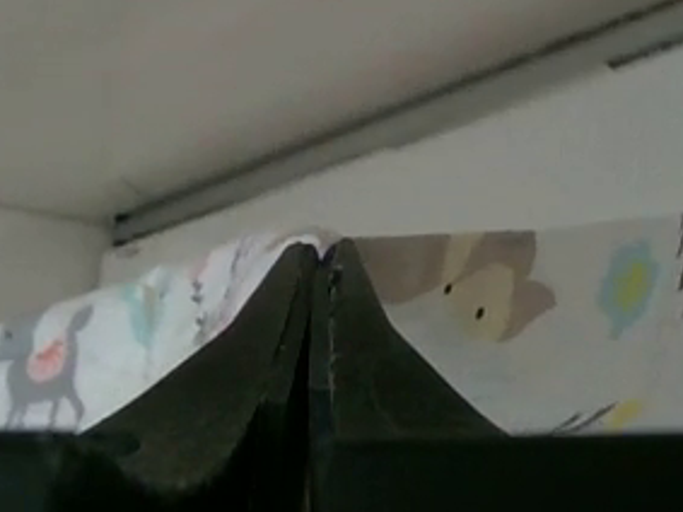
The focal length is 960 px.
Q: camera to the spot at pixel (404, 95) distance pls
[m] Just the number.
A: 0.715
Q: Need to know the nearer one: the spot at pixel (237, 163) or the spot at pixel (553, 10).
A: spot at pixel (553, 10)
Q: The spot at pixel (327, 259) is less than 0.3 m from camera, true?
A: Yes.
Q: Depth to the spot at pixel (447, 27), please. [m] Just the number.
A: 0.605
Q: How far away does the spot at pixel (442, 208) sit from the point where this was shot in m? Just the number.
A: 0.699
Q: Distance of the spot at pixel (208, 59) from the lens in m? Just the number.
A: 0.647
